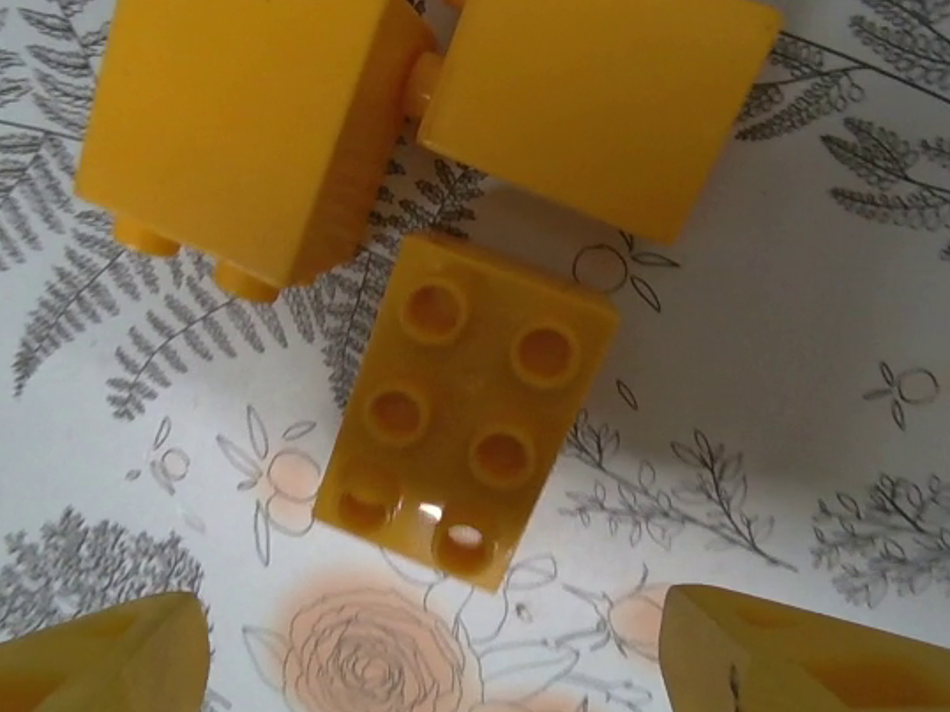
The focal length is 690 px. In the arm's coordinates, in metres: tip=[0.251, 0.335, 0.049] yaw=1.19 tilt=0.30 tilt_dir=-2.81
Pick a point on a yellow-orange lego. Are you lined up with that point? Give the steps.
Yellow-orange lego: at (484, 354)
Spot straight below the gripper: (448, 576)
Offset right in the image ≈ 0.006 m
Offset up in the image ≈ 0.035 m
Image right, in the arm's axes = (cos(yaw), sin(yaw)) = (cos(1.19), sin(1.19)) = (0.372, 0.928)
Image up, in the arm's axes = (-sin(yaw), cos(yaw)) = (-0.928, 0.372)
Move = offset right × image right + offset up × image up = 0.006 × (0.372, 0.928) + 0.035 × (-0.928, 0.372) = (-0.030, 0.019) m
Target = tip + move = (0.251, 0.335) + (-0.030, 0.019) = (0.221, 0.354) m
Distance to move = √((-0.030)² + 0.019²) = 0.036 m
Lined up (within 0.02 m)? 0.036 ≥ 0.02, so no
